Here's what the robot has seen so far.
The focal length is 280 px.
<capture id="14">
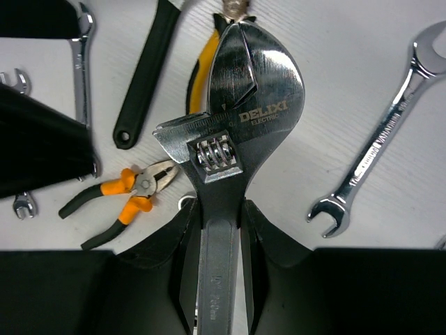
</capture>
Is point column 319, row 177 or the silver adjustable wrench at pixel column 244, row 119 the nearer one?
the silver adjustable wrench at pixel column 244, row 119
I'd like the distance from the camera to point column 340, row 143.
about 22.2 cm
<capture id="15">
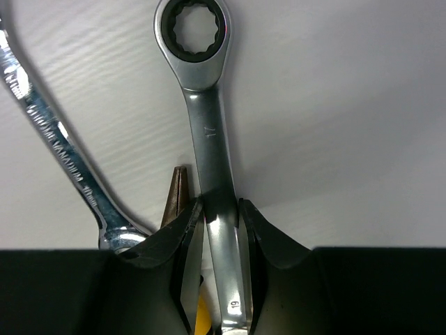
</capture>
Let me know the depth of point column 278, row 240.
about 8.7 cm
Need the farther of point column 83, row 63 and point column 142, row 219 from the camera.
point column 142, row 219
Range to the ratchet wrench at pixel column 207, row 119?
about 12.4 cm
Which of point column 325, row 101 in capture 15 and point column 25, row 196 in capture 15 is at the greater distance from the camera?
point column 25, row 196 in capture 15
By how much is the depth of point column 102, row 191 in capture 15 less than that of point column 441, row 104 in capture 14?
5.9 cm
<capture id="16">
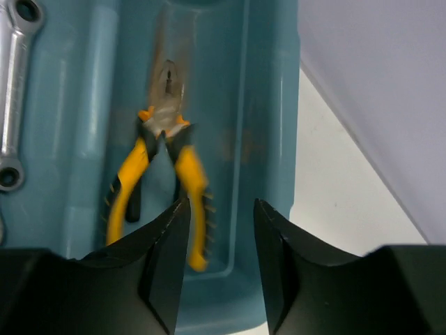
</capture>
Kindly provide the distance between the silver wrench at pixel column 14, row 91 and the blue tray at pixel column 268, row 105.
about 18.1 cm
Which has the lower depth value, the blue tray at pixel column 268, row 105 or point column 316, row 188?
the blue tray at pixel column 268, row 105
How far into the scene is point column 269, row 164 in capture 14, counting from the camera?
about 23.5 cm
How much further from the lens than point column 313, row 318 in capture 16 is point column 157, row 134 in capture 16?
about 16.7 cm
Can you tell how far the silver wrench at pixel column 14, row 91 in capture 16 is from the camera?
about 18.9 cm
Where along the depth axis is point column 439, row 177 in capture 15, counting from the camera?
about 13.7 cm
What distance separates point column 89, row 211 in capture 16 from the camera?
about 17.2 cm
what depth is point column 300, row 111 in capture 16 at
about 33.4 cm
